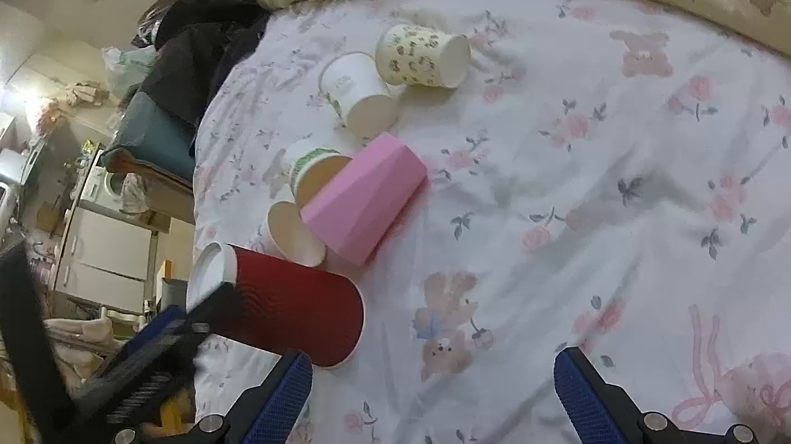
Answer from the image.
Check whether the width of the pink cup at column 351, row 214 is under 3 centimeters. True or false?
Answer: False.
How long is the pink cup at column 351, row 214 in reality (cm)? Reply in plain English.
Answer: It measures roughly 9.5 centimeters.
which one is more distant the patterned white cup at column 410, row 53 or the floral white bedsheet at column 642, row 189
Reply in plain English.
Answer: The farther one is the patterned white cup.
What's the distance between the red cup at column 308, row 310 and the pink cup at column 351, row 214 (cm)? Reply in plain English.
Answer: Roughly 7.6 centimeters.
